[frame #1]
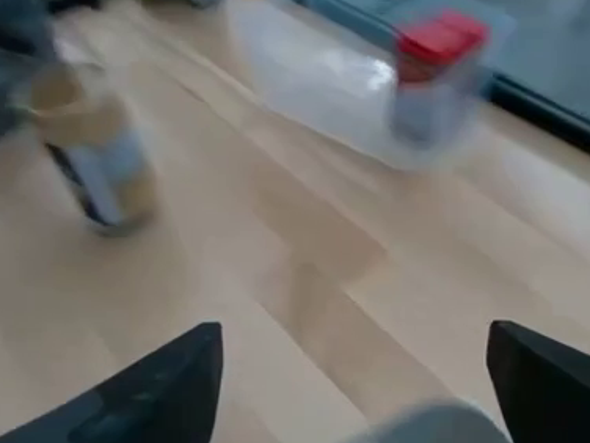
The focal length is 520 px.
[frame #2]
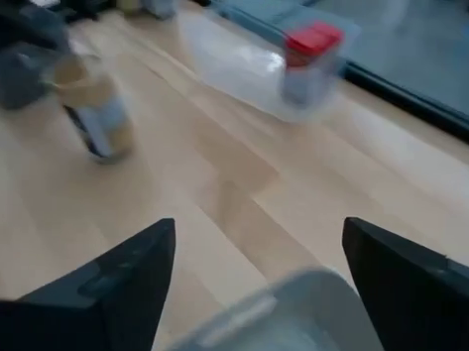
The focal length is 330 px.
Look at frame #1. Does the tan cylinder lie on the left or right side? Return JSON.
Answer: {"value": "left"}
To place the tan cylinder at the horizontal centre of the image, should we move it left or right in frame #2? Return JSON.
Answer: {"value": "right"}
